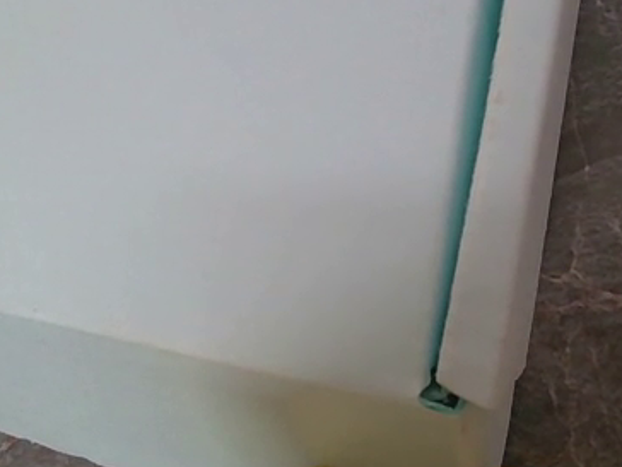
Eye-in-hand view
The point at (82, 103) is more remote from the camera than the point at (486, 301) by 31 mm.
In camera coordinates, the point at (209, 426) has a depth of 99 mm.
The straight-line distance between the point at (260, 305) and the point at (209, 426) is 22 mm.
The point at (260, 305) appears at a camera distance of 89 mm.
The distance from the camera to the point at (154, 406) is 103 mm.
